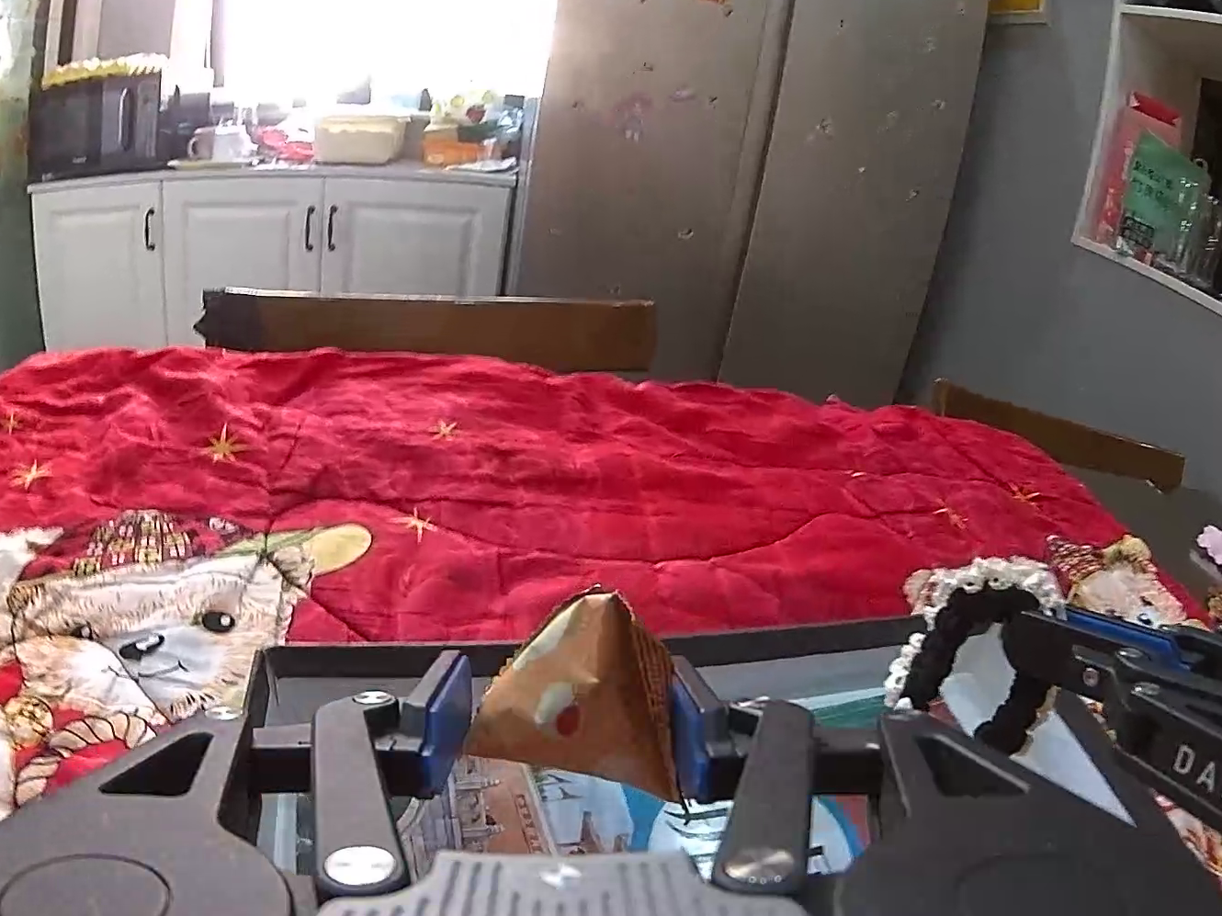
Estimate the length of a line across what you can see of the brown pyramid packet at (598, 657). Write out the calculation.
Physical size ≈ 3.7 cm
Endpoints: (572, 770), (614, 594)
Size in the image = √((614 - 572)² + (770 - 594)²) = 181 px
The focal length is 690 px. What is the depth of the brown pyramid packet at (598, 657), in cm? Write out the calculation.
Depth = focal length · physical size / size in the image = 690 · 3.7 / 181 = 14.1 cm
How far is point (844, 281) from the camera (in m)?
1.305
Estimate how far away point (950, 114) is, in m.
1.117
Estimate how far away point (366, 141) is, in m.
1.515
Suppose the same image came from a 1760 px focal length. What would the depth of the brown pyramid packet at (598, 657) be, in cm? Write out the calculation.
Depth = focal length · physical size / size in the image = 1760 · 3.7 / 181 = 36.0 cm
